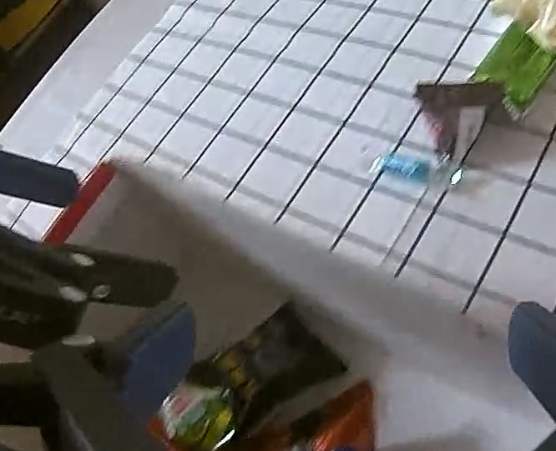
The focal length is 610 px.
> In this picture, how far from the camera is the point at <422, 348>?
Relative to the camera, the point at <422, 348> sits at a depth of 29.2 cm.
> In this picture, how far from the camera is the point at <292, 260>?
Relative to the camera, the point at <292, 260> sits at a depth of 30.0 cm.
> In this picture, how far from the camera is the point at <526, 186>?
Relative to the camera, the point at <526, 186> sits at a depth of 36.1 cm.
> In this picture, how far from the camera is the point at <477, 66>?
Relative to the camera, the point at <477, 66> sits at a depth of 39.6 cm.
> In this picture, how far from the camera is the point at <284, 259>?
Relative to the camera, the point at <284, 259> sits at a depth of 30.7 cm.
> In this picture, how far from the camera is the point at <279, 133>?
Relative to the camera, the point at <279, 133> sits at a depth of 46.0 cm.
